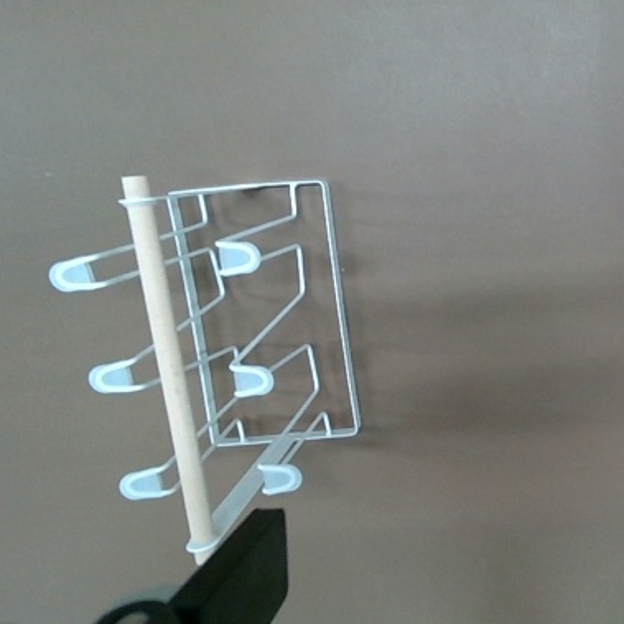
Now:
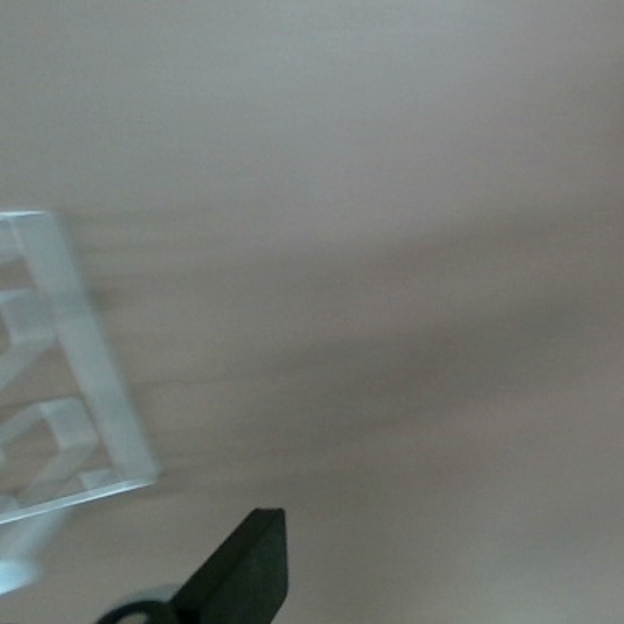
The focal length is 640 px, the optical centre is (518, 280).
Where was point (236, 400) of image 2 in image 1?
[443, 372]
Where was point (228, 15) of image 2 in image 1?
[503, 33]
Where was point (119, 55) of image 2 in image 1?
[409, 58]
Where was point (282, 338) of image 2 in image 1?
[494, 322]
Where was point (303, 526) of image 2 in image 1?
[478, 500]
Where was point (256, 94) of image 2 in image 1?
[513, 102]
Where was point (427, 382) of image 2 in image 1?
[614, 383]
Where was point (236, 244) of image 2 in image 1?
[471, 231]
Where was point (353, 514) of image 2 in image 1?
[524, 497]
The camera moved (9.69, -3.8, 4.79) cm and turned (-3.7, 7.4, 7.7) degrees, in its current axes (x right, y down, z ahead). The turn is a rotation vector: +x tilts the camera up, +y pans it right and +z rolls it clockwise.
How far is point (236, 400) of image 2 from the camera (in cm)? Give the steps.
Match in image 1: (443, 372)
Lens distortion: small
Without the rotation = (443, 372) rotated by (3.7, -7.4, -7.7) degrees = (369, 347)
Parallax in x = 369 - 236 = 133 px
Pixels from centre = 369 - 518 = -149 px
Depth = (focal length * move right - pixels from centre * move ahead) / parallax = (640 * 9.69 - (-149) * 4.79) / 133 = (6201.6 - (-713.71)) / 133 = 6915.31 / 133 = 52.0 cm
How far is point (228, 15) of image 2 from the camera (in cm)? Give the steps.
Match in image 1: (503, 33)
Lens distortion: small
Without the rotation = (503, 33) rotated by (3.7, -7.4, -7.7) degrees = (381, -10)
Parallax in x = 381 - 228 = 153 px
Pixels from centre = 381 - 518 = -137 px
Depth = (focal length * move right - pixels from centre * move ahead) / parallax = (640 * 9.69 - (-137) * 4.79) / 153 = (6201.6 - (-656.23)) / 153 = 6857.83 / 153 = 44.8 cm
